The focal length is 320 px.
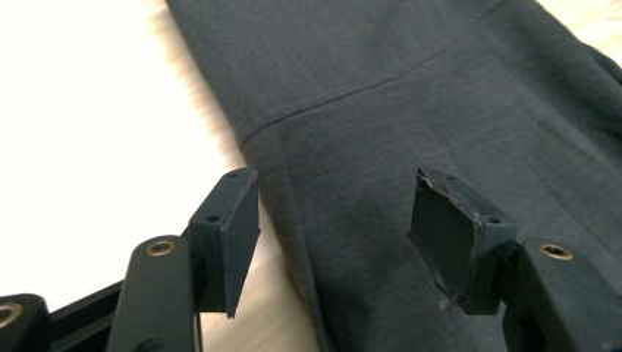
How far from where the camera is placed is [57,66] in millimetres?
155

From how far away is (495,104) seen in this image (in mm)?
175

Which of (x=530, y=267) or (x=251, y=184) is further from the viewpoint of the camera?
(x=251, y=184)

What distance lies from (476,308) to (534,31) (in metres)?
0.200

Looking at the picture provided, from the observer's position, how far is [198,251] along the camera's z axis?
69mm

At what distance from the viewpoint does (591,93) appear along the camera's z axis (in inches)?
7.14

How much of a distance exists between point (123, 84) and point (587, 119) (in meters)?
0.256

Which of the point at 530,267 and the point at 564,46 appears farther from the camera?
the point at 564,46

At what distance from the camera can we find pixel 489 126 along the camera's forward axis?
0.548 feet

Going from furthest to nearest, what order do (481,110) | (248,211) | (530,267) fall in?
(481,110) → (248,211) → (530,267)

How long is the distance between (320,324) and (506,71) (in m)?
0.190

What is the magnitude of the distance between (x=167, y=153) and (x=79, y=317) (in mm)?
96

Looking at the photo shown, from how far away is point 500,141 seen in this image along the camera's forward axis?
0.538 feet

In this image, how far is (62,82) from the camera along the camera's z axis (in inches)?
5.96

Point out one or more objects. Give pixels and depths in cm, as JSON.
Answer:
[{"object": "skirt", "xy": [411, 94], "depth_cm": 17.4}]

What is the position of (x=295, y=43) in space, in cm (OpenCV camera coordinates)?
(-0.9, -7.5, 17.9)

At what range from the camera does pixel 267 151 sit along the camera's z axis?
0.122m

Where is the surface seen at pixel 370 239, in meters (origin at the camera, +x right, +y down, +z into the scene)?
(0.020, 0.022, 0.110)
